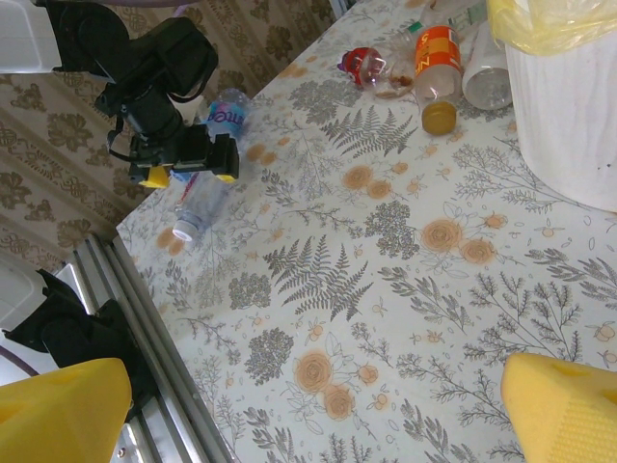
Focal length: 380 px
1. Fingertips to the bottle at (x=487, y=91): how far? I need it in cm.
44.4
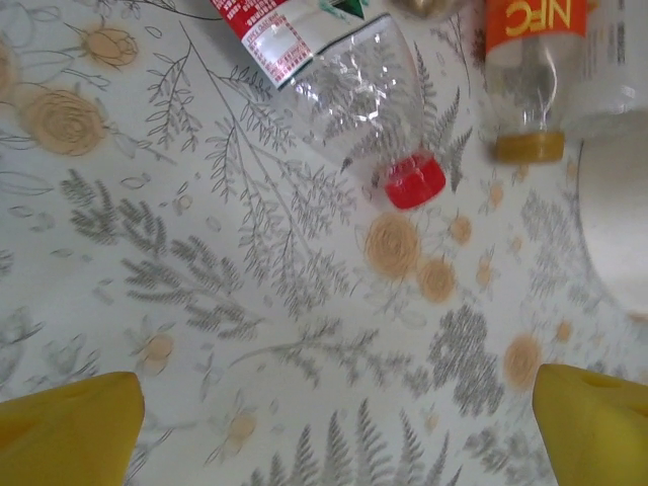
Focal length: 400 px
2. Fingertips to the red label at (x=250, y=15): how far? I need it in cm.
15.0
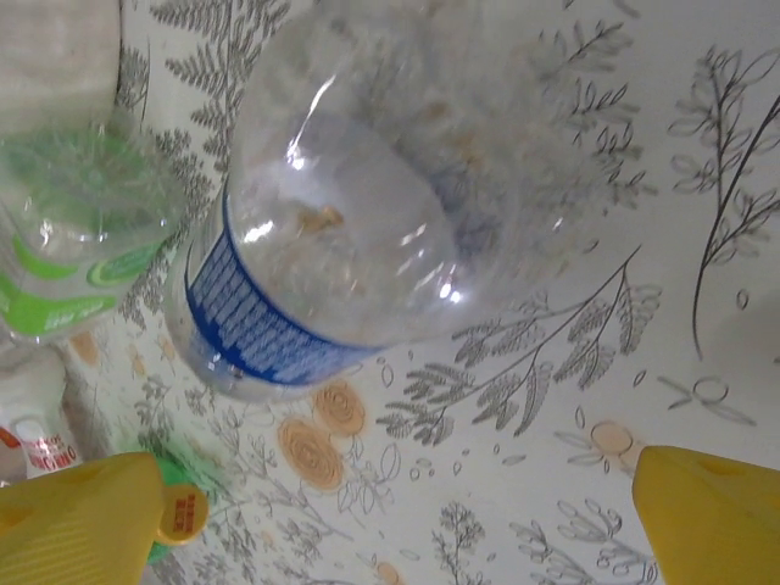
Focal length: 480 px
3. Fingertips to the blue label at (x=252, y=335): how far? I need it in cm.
4.2
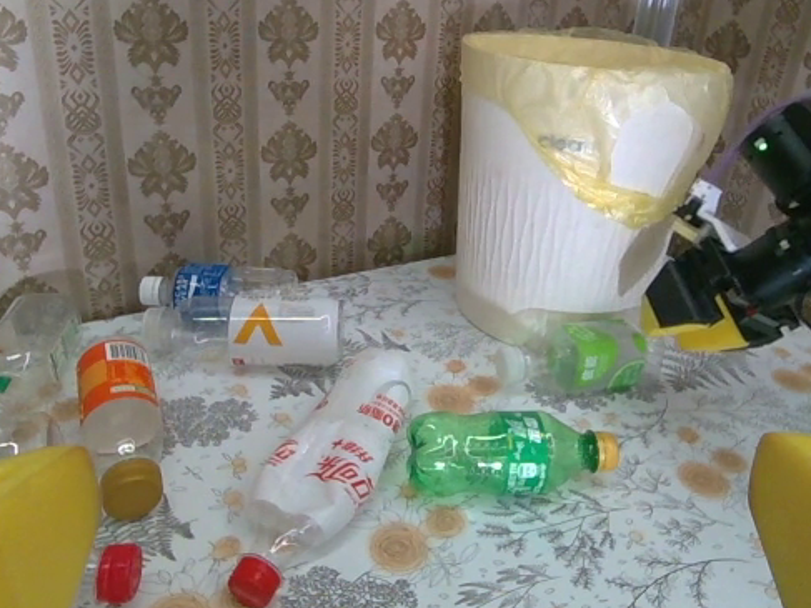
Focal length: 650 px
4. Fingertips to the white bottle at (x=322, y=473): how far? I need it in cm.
39.0
